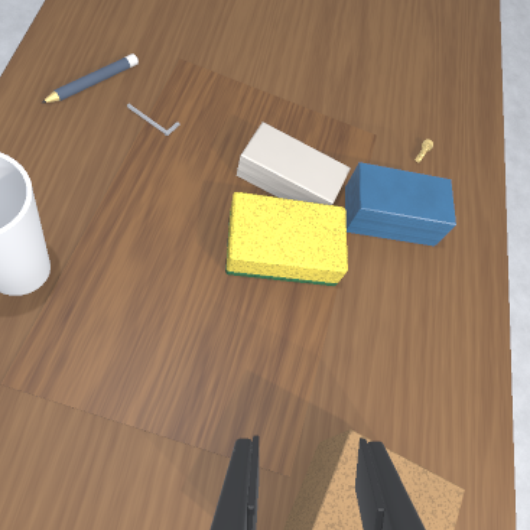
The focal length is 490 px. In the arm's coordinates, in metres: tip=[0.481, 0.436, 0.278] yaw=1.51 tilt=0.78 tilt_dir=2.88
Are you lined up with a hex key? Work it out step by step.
Hex key: at (153, 123)
Going straight down, the gripper lands at: (220, 489)
Offset right in the image ≈ -0.087 m
Offset up in the image ≈ 0.322 m
Image right, in the arm's axes = (cos(yaw), sin(yaw)) = (cos(1.51), sin(1.51)) = (0.061, 0.998)
Image up, in the arm's axes = (-sin(yaw), cos(yaw)) = (-0.998, 0.061)
Move = offset right × image right + offset up × image up = -0.087 × (0.061, 0.998) + 0.322 × (-0.998, 0.061) = (-0.327, -0.067) m
Target = tip + move = (0.481, 0.436) + (-0.327, -0.067) = (0.154, 0.369) m
Length of the move = √((-0.327)² + (-0.067)²) = 0.334 m
Lined up (within 0.02 m)? 0.334 ≥ 0.02, so no
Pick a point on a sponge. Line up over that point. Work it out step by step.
Sponge: at (286, 240)
Going straight down, the gripper lands at: (220, 489)
Offset right in the image ≈ 0.039 m
Offset up in the image ≈ 0.196 m
Image right, in the arm's axes = (cos(yaw), sin(yaw)) = (cos(1.51), sin(1.51)) = (0.061, 0.998)
Image up, in the arm's axes = (-sin(yaw), cos(yaw)) = (-0.998, 0.061)
Move = offset right × image right + offset up × image up = 0.039 × (0.061, 0.998) + 0.196 × (-0.998, 0.061) = (-0.193, 0.051) m
Target = tip + move = (0.481, 0.436) + (-0.193, 0.051) = (0.288, 0.487) m
Length of the move = √((-0.193)² + 0.051²) = 0.200 m
Lined up already (within 0.02 m)? 0.200 ≥ 0.02, so no
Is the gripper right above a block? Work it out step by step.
Block: at (290, 168)
Going straight down, the gripper lands at: (220, 489)
Offset right in the image ≈ 0.042 m
Offset up in the image ≈ 0.272 m
Image right, in the arm's axes = (cos(yaw), sin(yaw)) = (cos(1.51), sin(1.51)) = (0.061, 0.998)
Image up, in the arm's axes = (-sin(yaw), cos(yaw)) = (-0.998, 0.061)
Move = offset right × image right + offset up × image up = 0.042 × (0.061, 0.998) + 0.272 × (-0.998, 0.061) = (-0.269, 0.059) m
Target = tip + move = (0.481, 0.436) + (-0.269, 0.059) = (0.212, 0.495) m
Length of the move = √((-0.269)² + 0.059²) = 0.275 m
Lined up (within 0.02 m)? 0.275 ≥ 0.02, so no
